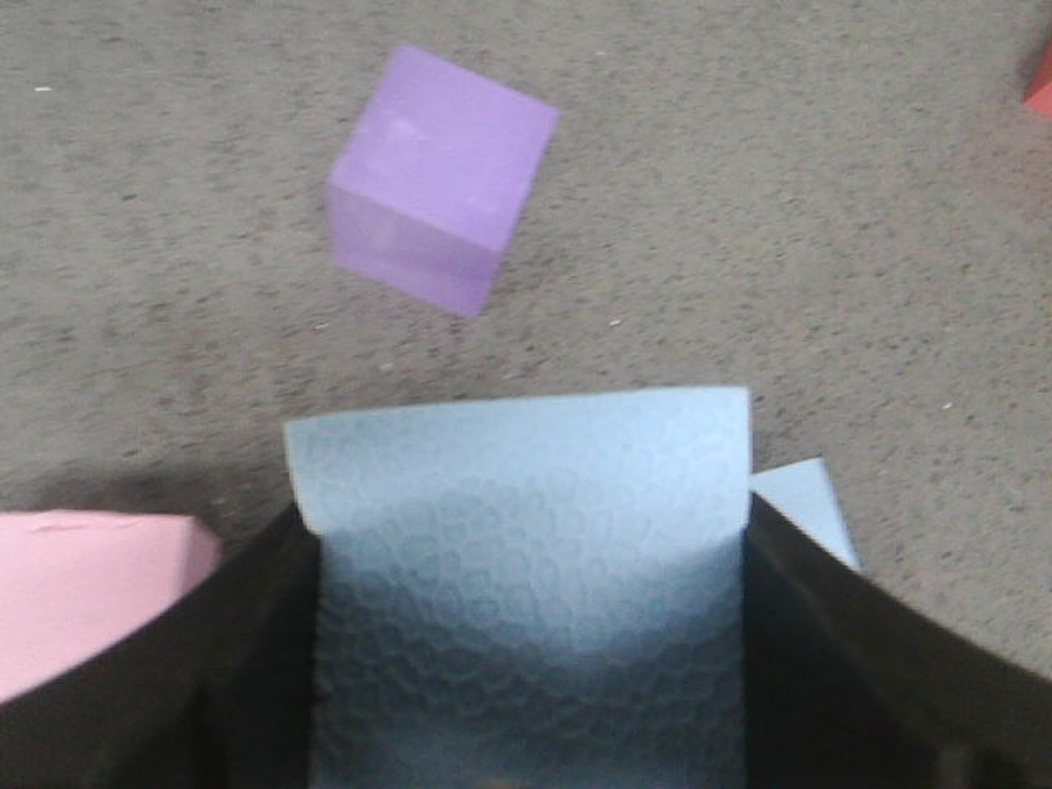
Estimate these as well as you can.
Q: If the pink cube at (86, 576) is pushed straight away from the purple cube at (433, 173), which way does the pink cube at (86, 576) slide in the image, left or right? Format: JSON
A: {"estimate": "left"}
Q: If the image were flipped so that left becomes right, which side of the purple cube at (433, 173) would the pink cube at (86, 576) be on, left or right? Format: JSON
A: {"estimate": "right"}
